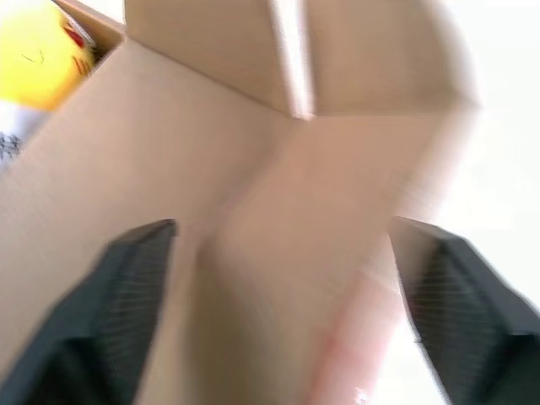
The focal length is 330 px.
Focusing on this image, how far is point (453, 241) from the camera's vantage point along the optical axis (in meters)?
0.074

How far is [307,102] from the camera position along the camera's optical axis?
14.4 cm

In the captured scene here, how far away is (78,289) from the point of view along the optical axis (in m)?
0.061

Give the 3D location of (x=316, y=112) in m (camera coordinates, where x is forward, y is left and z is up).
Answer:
(0.145, -0.022, 0.039)

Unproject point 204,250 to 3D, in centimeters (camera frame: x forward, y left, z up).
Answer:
(11.3, 2.1, -1.6)

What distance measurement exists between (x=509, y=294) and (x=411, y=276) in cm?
2.4

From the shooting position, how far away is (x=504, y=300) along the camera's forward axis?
0.061m

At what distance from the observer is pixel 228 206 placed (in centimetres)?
12.4

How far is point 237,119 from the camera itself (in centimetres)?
14.3

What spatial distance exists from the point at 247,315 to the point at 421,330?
0.143 ft

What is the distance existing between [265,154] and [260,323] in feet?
0.236

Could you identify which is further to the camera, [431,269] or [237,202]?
[237,202]

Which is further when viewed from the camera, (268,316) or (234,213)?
(234,213)

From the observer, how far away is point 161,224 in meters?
0.092

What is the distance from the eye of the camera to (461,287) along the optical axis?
6.8 centimetres

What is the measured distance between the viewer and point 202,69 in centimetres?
15.4

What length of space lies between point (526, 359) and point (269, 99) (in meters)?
0.121

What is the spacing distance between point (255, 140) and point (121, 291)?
0.089 metres

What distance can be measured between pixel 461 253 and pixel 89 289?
7.5 centimetres

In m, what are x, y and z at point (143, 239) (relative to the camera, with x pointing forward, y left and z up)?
(0.077, 0.028, -0.009)
